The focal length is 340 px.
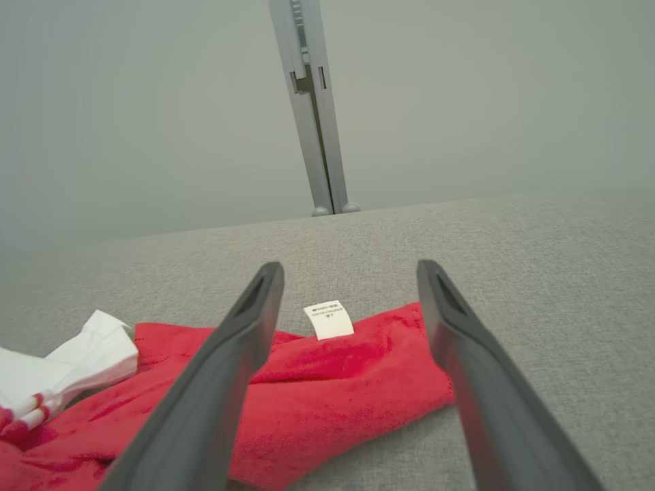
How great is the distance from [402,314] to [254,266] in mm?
159

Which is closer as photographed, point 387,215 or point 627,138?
point 387,215

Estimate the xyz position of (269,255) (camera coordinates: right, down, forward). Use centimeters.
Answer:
(-5.8, 1.0, 34.4)

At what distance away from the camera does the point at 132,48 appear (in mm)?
583

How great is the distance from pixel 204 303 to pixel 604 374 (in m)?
0.283

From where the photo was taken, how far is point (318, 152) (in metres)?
0.661

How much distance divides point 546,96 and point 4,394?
2.479 ft

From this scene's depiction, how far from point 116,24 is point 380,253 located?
613 millimetres

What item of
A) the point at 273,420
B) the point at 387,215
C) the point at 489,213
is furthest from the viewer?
the point at 387,215

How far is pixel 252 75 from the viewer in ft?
1.942

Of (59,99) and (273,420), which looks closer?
(273,420)

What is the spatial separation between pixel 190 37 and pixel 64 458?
0.630m

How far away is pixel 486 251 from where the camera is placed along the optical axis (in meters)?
0.292

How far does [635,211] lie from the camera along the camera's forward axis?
0.321 m

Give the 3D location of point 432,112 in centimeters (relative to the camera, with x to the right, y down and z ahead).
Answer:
(18.9, -23.8, 59.4)

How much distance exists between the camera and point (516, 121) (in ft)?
1.921

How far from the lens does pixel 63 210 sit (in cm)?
77.6

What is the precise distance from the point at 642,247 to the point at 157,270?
0.449 metres

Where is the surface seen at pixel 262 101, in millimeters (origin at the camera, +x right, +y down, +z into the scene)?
(-118, -262, 616)

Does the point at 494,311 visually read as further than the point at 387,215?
No

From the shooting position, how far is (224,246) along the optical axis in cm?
38.0

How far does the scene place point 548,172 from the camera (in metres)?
0.628

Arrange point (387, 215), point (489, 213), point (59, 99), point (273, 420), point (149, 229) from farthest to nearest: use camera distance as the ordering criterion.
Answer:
point (149, 229), point (59, 99), point (387, 215), point (489, 213), point (273, 420)
